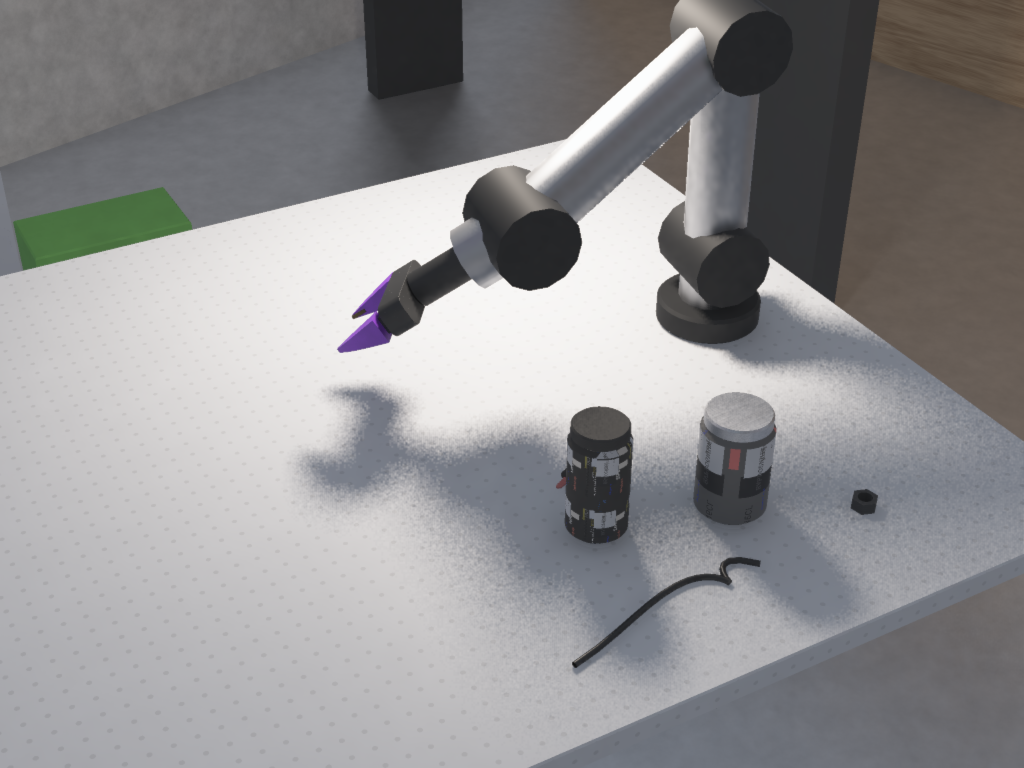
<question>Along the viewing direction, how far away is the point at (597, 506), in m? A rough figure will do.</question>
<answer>Maybe 1.5 metres.</answer>
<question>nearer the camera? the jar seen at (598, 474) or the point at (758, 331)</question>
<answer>The jar seen at (598, 474) is closer.</answer>
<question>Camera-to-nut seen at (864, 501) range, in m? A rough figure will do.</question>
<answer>The depth is 1.6 metres.</answer>
